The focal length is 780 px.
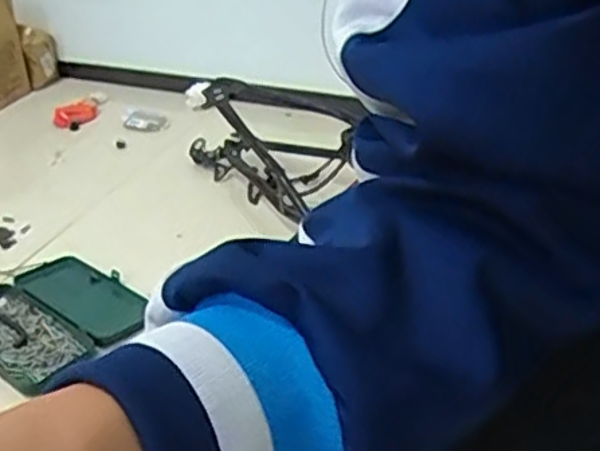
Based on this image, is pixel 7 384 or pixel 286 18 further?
pixel 286 18

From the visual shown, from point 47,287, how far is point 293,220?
1.401 ft

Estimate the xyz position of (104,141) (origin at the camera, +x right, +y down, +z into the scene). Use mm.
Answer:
(-443, -190, 1740)

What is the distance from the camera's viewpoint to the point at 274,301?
0.216 m

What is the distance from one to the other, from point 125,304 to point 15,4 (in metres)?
1.052

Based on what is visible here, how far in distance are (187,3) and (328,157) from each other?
84.7 centimetres

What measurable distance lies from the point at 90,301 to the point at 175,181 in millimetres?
413

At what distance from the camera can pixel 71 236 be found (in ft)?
4.531

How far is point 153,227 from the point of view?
142.7cm

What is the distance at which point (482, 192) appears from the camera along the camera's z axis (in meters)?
0.270

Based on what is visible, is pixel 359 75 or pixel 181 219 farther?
pixel 181 219

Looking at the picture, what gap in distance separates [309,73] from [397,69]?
2000 mm

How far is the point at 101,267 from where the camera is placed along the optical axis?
4.193 ft

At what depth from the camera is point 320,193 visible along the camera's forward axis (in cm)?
143.6

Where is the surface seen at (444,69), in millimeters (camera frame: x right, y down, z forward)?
(48, -51, 256)

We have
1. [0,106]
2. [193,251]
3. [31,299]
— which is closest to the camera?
[31,299]

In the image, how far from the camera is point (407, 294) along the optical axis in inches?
9.56

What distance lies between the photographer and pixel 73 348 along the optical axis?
112.6cm

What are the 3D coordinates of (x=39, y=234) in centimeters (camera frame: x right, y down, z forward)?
(-47.2, 1.6, 139.5)

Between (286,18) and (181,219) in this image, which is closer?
(181,219)

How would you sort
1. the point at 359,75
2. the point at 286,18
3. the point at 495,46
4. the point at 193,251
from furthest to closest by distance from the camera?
the point at 286,18
the point at 193,251
the point at 359,75
the point at 495,46

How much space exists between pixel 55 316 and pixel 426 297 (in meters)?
1.032

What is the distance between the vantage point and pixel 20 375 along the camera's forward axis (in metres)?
1.078
